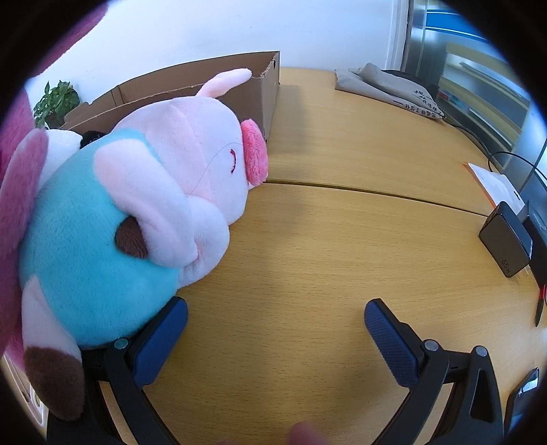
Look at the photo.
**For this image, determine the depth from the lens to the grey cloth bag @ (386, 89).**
36.9 centimeters

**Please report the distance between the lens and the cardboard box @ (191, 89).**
13.3 centimeters

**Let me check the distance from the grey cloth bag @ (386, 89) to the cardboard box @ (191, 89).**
48.2 centimeters

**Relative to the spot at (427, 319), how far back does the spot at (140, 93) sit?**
27.2 centimeters

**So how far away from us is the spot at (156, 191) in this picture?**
6.3 centimeters

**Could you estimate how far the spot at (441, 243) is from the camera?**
13.0 centimeters

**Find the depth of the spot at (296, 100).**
31.9 centimeters

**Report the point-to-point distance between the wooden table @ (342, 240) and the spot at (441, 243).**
9.0 centimeters

